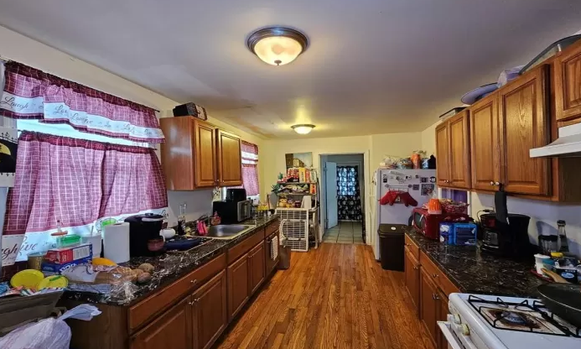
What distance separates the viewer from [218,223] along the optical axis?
3.24 m

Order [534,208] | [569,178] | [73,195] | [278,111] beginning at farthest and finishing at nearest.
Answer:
[278,111], [534,208], [73,195], [569,178]

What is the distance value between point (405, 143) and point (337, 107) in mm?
2459

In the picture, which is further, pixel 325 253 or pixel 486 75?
pixel 325 253

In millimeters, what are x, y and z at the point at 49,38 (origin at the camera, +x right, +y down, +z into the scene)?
(-1427, -806, 1568)

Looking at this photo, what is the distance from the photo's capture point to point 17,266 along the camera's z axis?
4.73 feet

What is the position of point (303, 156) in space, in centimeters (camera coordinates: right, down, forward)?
(26, -38, 574)

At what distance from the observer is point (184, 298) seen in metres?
1.71

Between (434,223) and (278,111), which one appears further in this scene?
(278,111)

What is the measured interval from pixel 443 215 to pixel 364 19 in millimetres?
1905

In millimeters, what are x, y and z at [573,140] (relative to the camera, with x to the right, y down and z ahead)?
(1214, -145, 1195)

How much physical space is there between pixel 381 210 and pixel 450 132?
1.96 meters

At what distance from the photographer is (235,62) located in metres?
1.95

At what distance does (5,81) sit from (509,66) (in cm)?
336

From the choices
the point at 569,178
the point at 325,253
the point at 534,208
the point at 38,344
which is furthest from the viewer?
the point at 325,253

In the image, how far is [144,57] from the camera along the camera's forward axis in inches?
72.6

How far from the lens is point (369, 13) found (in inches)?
55.9

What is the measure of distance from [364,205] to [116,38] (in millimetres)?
5534

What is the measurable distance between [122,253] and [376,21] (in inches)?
84.4

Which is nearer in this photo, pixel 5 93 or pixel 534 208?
pixel 5 93

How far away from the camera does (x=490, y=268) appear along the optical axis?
1.74 metres

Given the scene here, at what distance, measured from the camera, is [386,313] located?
9.00ft

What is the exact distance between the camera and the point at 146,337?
54.3 inches
